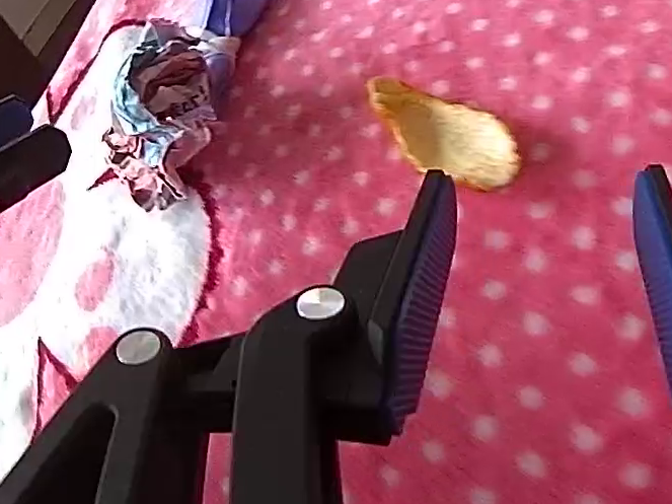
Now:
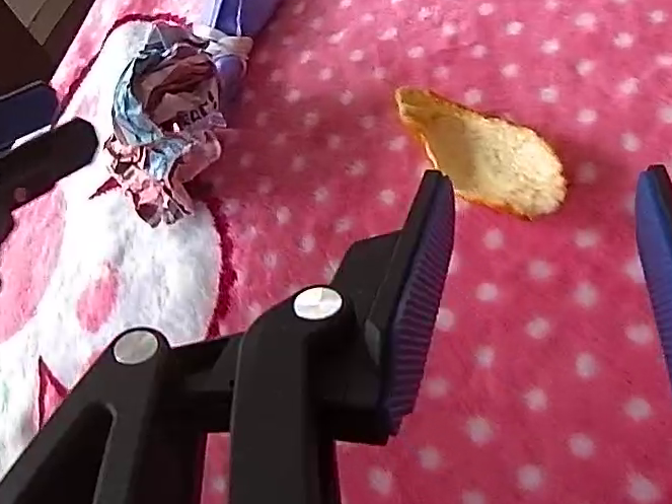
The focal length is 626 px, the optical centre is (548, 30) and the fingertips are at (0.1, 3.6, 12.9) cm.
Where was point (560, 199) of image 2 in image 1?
[513, 173]
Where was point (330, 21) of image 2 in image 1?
[312, 22]
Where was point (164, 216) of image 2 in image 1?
[158, 201]
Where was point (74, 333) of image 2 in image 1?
[72, 313]
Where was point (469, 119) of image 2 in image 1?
[436, 106]
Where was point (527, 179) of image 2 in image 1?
[485, 158]
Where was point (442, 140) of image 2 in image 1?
[410, 125]
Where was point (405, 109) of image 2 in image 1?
[377, 97]
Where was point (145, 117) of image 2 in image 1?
[141, 106]
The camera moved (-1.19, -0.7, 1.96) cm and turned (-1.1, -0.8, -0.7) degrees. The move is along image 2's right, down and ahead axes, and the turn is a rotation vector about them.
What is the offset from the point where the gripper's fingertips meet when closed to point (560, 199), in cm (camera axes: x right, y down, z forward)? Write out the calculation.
Same point in image 1: (513, 173)
Lens distortion: small
With the camera's turn undone = (513, 173) rotated by (1.1, 0.8, 0.7) degrees = (520, 160)
Disparity in x = 520 − 560 = -40 px
Pixels from centre = 520 − 548 = -28 px
Depth = (focal length × move right − pixels from centre × move ahead) / disparity = (626 × (-1.19) − (-28) × 1.96) / (-40) = (-744.94 − (-54.88)) / (-40) = -690.06 / (-40) = 17.3 cm
Right of the camera ≈ 0.3 cm
Down from the camera ≈ 4.8 cm
From the fingertips = (right, down, depth) − fingertips = (0.3, 4.8, 17.3) − (0.1, 3.6, 12.9) = (0.2, 1.2, 4.4) cm
Between the fingers? no
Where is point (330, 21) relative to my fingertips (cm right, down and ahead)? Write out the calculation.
Same point in image 1: (312, 22)
Lens distortion: small
With the camera's turn undone = (312, 22) rotated by (1.1, 0.8, 0.7) degrees = (322, 7)
Disparity in y = 7 − 21 = -14 px
Pixels from centre = 7 − 30 = -23 px
Depth = (focal length × move down − pixels from centre × move ahead) / disparity = (626 × (-0.7) − (-23) × 1.96) / (-14) = (-438.2 − (-45.08)) / (-14) = -393.12 / (-14) = 28.1 cm
Right of the camera ≈ -10.2 cm
Down from the camera ≈ -0.4 cm
From the fingertips = (right, down, depth) − fingertips = (-10.2, -0.4, 28.1) − (0.1, 3.6, 12.9) = (-10.3, -4.0, 15.2) cm
Between the fingers? no
